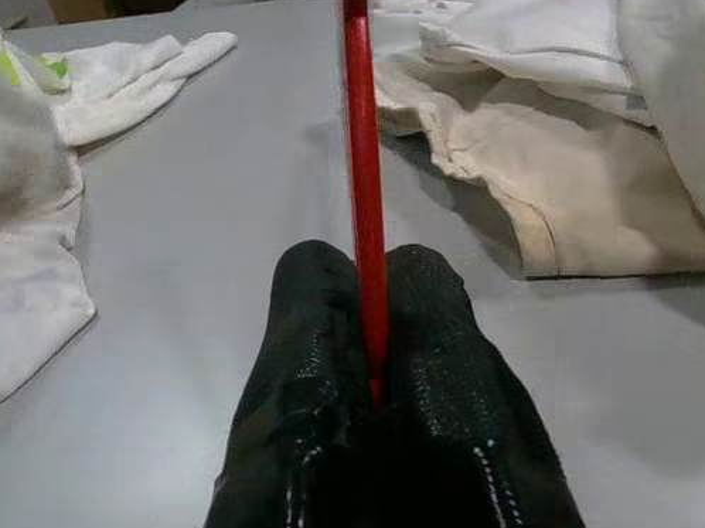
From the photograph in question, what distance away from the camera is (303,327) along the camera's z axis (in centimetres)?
6.8

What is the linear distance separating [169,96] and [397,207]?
0.776 feet

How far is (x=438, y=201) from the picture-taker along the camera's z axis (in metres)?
0.289

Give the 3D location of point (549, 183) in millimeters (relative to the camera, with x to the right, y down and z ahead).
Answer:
(90, -37, 263)

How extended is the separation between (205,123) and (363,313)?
1.141 ft

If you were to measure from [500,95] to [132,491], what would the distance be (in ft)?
0.820

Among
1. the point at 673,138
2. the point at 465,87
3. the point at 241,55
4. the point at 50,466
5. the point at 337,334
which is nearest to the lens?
the point at 337,334

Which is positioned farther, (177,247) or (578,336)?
(177,247)

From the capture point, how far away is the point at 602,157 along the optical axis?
0.830ft

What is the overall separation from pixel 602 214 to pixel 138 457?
202 millimetres

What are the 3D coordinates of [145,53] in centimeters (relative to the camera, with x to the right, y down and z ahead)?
(-18.0, -18.4, 48.2)

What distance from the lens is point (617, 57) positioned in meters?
0.248

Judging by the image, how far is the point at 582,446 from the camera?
17.9cm

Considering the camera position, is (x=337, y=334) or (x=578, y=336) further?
(x=578, y=336)

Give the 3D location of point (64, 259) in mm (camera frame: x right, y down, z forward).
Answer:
(-133, -2, 259)

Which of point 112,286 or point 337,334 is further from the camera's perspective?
point 112,286

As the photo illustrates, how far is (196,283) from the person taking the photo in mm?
250

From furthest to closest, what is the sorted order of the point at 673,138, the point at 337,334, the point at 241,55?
the point at 241,55
the point at 673,138
the point at 337,334

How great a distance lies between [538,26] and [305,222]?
0.488 feet

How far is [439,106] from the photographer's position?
326mm

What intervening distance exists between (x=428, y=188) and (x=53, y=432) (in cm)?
20.2

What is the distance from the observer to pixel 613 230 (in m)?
0.240

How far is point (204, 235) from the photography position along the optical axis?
27.9cm
